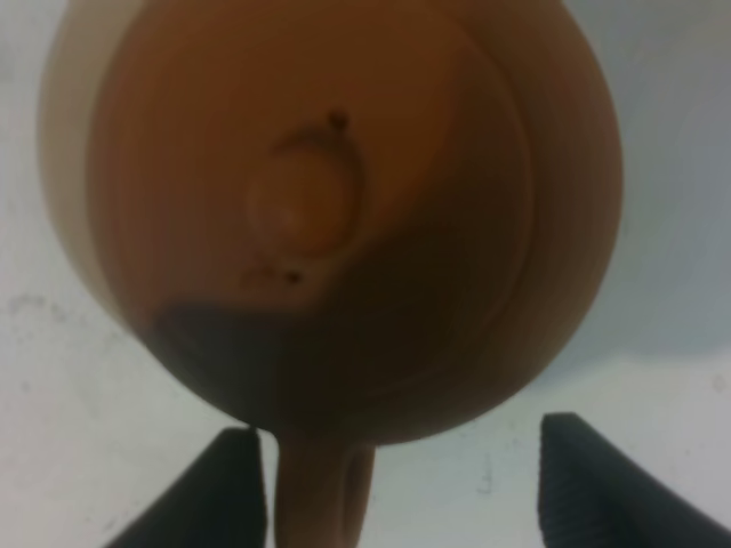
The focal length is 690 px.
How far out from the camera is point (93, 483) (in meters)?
0.17

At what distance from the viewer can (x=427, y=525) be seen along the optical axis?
17.9 cm

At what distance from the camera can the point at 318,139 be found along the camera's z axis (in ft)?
0.30

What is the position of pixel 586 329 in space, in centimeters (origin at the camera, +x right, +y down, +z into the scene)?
(5.2, 1.3, 16.8)

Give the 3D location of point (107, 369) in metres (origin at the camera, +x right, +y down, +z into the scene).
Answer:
(-0.063, 0.022, 0.169)

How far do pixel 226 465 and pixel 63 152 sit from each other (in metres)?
0.09

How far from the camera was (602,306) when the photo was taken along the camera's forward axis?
167 mm

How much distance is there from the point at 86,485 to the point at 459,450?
0.308 ft

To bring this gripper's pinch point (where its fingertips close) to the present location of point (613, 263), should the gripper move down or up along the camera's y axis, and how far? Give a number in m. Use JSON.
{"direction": "up", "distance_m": 0.033}

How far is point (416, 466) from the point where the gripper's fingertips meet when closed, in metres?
0.06

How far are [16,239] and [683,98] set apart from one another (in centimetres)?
15.4

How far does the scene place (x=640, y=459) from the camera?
0.576ft

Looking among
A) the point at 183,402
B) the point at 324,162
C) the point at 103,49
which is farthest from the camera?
the point at 183,402

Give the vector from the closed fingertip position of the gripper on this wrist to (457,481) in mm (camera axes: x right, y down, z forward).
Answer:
(20, 22, 56)

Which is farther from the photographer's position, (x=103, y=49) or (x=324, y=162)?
(x=103, y=49)

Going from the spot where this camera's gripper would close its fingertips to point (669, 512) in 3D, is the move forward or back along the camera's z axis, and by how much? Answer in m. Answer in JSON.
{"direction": "back", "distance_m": 0.036}

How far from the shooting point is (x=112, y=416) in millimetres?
172

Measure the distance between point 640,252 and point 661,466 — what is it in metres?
0.06

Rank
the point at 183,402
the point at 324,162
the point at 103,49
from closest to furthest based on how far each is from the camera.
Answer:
1. the point at 324,162
2. the point at 103,49
3. the point at 183,402

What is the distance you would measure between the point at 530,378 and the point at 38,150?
124 mm

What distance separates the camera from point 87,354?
0.17 meters

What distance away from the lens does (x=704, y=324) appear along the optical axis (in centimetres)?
16.8

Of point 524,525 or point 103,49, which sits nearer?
point 103,49

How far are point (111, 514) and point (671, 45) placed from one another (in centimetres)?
17.3

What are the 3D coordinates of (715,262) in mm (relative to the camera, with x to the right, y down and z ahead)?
(81, -3, 164)

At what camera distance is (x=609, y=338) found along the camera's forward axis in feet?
0.55

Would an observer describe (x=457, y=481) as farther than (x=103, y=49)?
Yes
